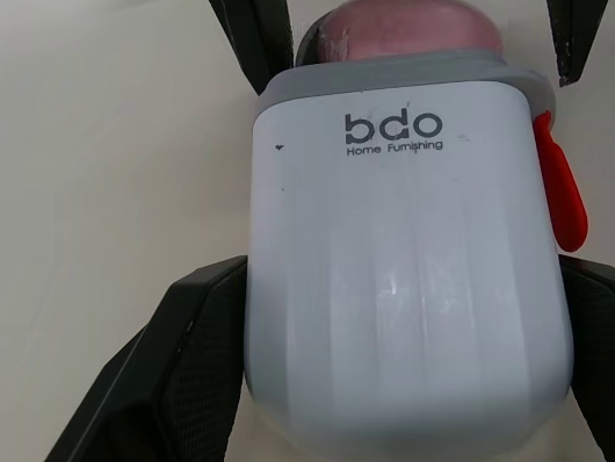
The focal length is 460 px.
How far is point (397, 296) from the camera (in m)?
0.08
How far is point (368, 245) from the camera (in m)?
0.08
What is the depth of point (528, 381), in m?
0.07
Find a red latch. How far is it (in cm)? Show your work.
Location: (558, 187)
Edges: (543, 114), (577, 250)
Size in pixels = √((577 - 543)² + (250 - 114)²) = 140 px
Physical size ≈ 3.4 cm
Depth = focal length · physical size / size in pixels = 460 · 3.4 / 140 = 11.2 cm
